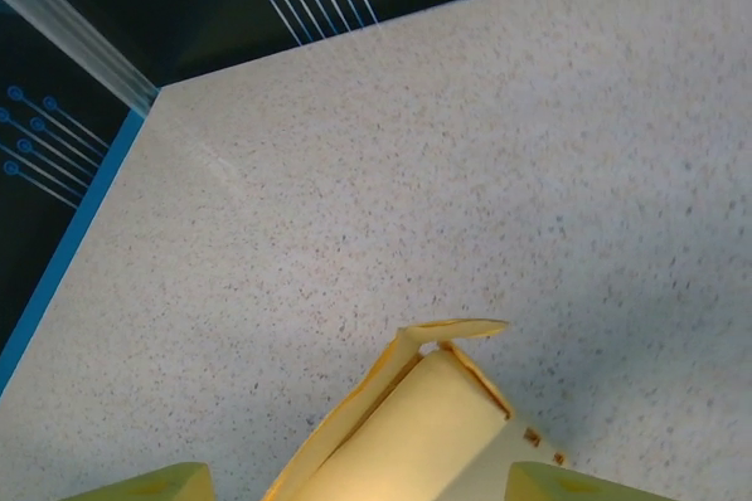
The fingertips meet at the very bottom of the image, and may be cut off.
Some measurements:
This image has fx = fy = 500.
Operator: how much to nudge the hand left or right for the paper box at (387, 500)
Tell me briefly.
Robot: For the paper box at (387, 500): 0.011 metres to the right.
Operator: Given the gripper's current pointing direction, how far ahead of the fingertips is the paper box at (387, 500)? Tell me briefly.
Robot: Approx. 0.051 metres.
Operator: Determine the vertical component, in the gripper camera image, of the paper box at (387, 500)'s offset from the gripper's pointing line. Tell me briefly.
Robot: Roughly 0.060 metres down.
